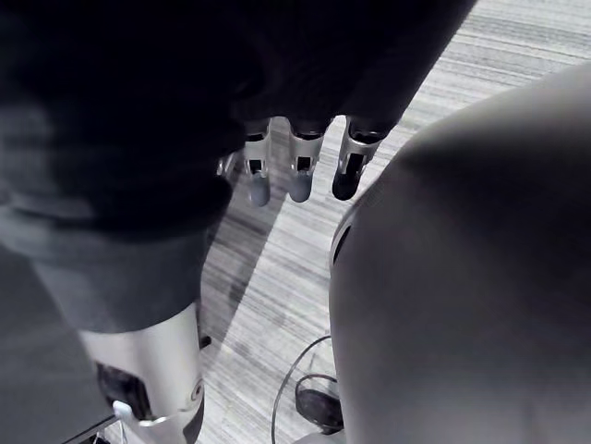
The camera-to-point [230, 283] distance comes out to 27.9 inches.
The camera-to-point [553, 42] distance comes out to 18.2 inches.
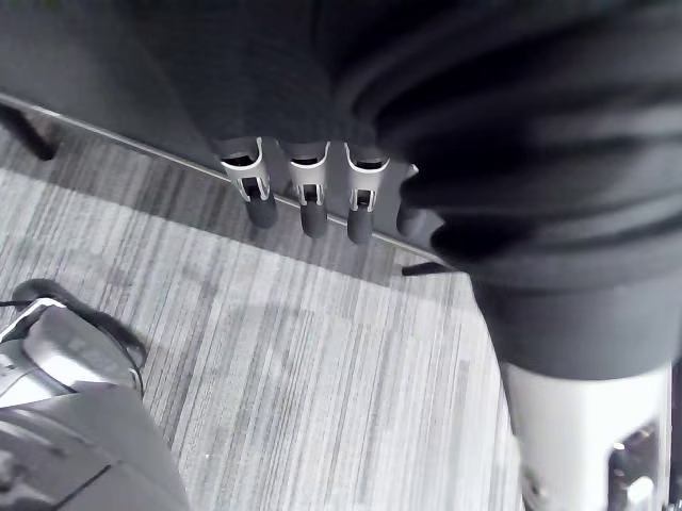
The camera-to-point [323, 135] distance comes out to 3.8 inches.
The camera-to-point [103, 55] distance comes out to 7.8 inches.
